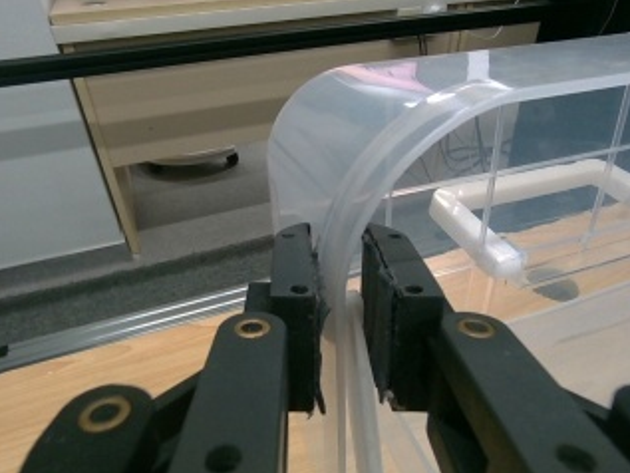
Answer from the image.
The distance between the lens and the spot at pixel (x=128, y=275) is 1.4 meters.
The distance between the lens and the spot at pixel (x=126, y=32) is 1.0 meters.
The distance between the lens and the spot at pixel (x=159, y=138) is 1.3 meters.
